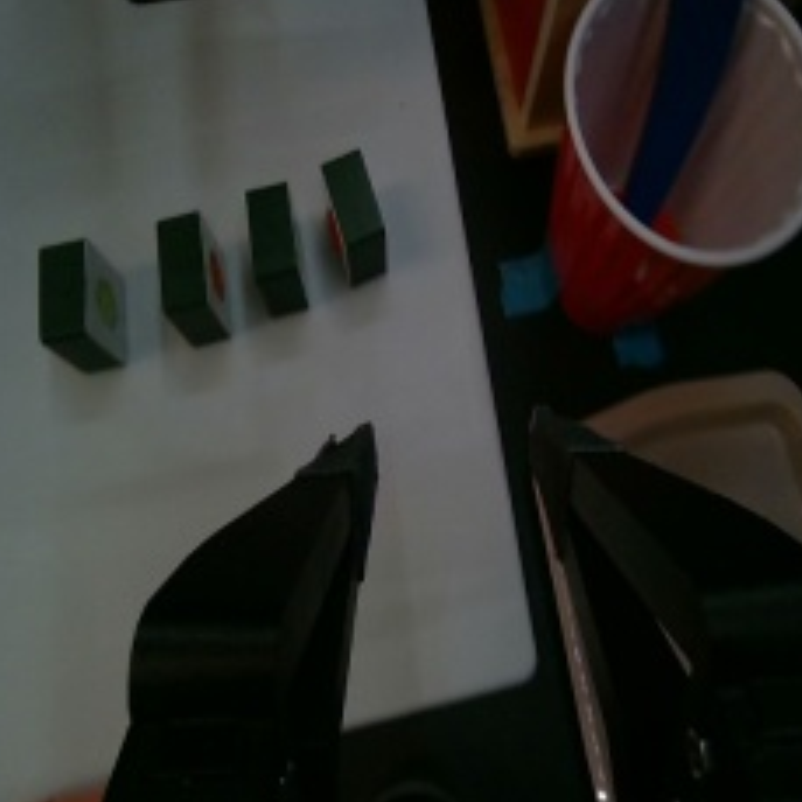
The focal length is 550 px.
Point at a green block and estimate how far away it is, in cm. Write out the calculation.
Position in the image: (274, 236)
Edge pixels: (253, 253), (295, 246)
Size in the image = √((295 - 253)² + (253 - 246)²) = 43 px
Actual size ≈ 2.0 cm
Depth = focal length × actual size / size in the image = 550 × 2.0 / 43 = 25.6 cm
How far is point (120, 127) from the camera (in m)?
0.309
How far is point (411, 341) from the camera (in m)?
0.288
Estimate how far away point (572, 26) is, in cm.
25.8
